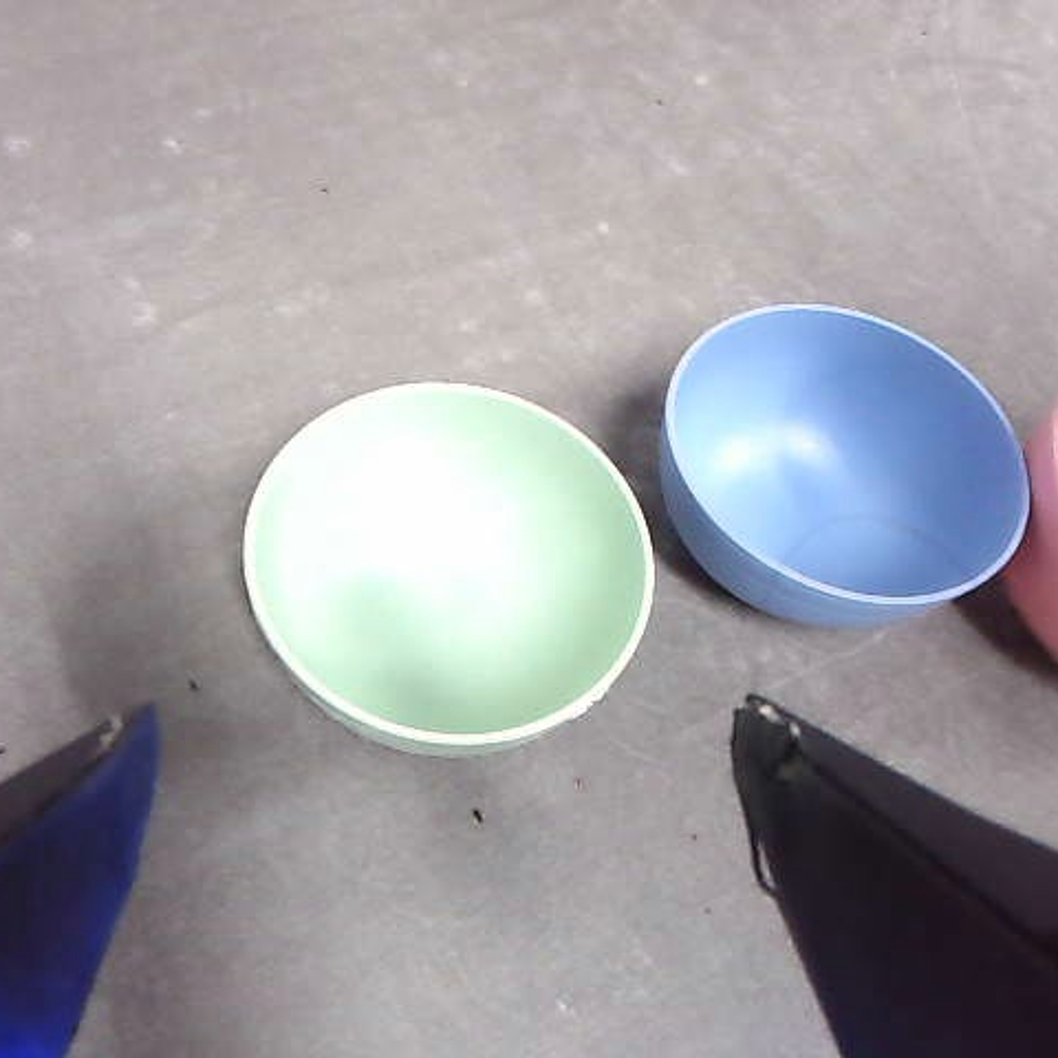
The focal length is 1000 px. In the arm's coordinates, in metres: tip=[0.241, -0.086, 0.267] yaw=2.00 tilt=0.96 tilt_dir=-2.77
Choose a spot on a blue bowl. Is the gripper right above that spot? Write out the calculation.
Blue bowl: pixel (845, 483)
Spot straight below the gripper: (390, 1030)
Gap right in the picture ≈ 0.204 m
Gap up in the picture ≈ 0.228 m
Picture right, in the arm's axes = (cos(yaw), sin(yaw)) = (cos(2.00), sin(2.00)) = (-0.416, 0.909)
Picture up, in the arm's axes = (-sin(yaw), cos(yaw)) = (-0.909, -0.416)
Move = gap right × picture right + gap up × picture up = 0.204 × (-0.416, 0.909) + 0.228 × (-0.909, -0.416) = (-0.292, 0.091) m
Goal = tip + move = (0.241, -0.086) + (-0.292, 0.091) = (-0.051, 0.005) m
Length of the move = √((-0.292)² + 0.091²) = 0.306 m
Lined up (within 0.02 m)? 0.306 ≥ 0.02, so no
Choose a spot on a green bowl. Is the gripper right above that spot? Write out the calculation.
Green bowl: pixel (448, 552)
Spot straight below the gripper: (390, 1030)
Gap right in the picture ≈ 0.019 m
Gap up in the picture ≈ 0.184 m
Picture right, in the arm's axes = (cos(yaw), sin(yaw)) = (cos(2.00), sin(2.00)) = (-0.416, 0.909)
Picture up, in the arm's axes = (-sin(yaw), cos(yaw)) = (-0.909, -0.416)
Move = gap right × picture right + gap up × picture up = 0.019 × (-0.416, 0.909) + 0.184 × (-0.909, -0.416) = (-0.175, -0.059) m
Goal = tip + move = (0.241, -0.086) + (-0.175, -0.059) = (0.066, -0.145) m
Length of the move = √((-0.175)² + (-0.059)²) = 0.185 m
Lined up (within 0.02 m)? 0.185 ≥ 0.02, so no
